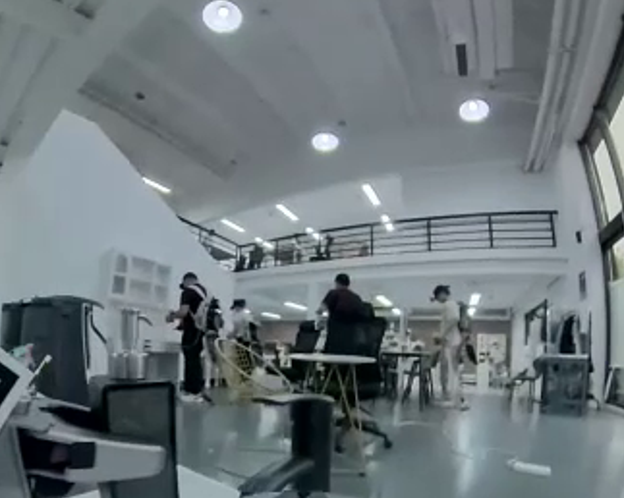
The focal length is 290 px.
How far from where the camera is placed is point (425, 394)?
3477mm

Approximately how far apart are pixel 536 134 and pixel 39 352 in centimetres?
735.7

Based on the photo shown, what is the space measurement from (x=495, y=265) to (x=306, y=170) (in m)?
4.633

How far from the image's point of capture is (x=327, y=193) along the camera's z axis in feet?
24.713

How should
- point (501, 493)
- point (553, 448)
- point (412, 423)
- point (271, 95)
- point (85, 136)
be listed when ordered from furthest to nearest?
point (271, 95)
point (85, 136)
point (412, 423)
point (553, 448)
point (501, 493)

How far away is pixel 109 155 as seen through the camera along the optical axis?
3.680 metres

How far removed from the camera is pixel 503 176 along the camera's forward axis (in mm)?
5680

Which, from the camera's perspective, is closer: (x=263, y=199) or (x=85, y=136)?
(x=85, y=136)

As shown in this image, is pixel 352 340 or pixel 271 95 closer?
pixel 352 340

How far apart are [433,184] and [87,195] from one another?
6.185 meters

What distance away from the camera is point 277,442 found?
69.99 inches

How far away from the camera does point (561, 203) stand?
4751 mm

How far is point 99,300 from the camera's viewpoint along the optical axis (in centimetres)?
312.6

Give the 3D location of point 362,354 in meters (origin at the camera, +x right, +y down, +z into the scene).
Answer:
(0.417, 0.840, 2.250)

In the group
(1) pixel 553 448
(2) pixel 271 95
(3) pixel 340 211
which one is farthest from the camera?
(3) pixel 340 211

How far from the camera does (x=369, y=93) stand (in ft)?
18.437

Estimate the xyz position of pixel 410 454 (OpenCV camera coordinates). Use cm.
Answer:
(68.8, 133.2, 156.2)

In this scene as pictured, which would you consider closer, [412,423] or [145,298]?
[412,423]

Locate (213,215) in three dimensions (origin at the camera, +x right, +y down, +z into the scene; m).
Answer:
(-2.758, -1.033, 8.343)

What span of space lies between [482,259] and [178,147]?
7006 millimetres

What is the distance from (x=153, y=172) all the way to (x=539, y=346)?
380.82 inches

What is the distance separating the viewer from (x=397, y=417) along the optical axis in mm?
2598

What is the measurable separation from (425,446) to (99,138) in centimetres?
512.9
